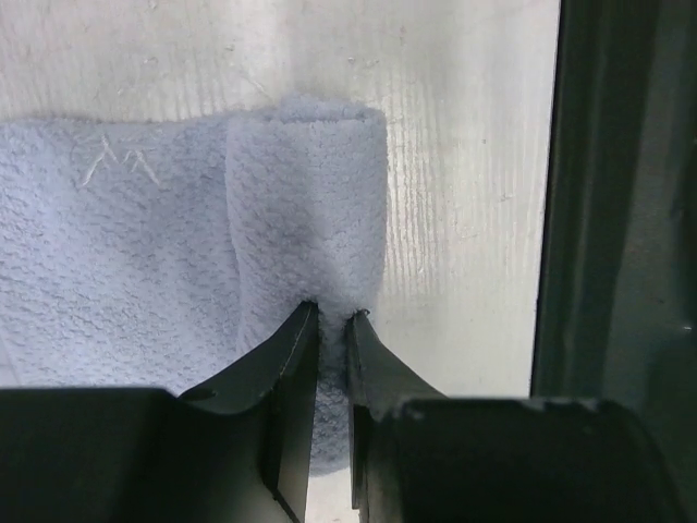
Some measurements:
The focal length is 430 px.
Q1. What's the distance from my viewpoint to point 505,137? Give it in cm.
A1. around 16.9 centimetres

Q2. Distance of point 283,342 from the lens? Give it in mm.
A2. around 104 millimetres

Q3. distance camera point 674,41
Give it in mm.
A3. around 168 millimetres

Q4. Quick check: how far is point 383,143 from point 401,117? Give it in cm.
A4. around 3.8 centimetres

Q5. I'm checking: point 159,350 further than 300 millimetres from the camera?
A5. no

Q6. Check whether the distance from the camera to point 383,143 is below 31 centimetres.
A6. yes

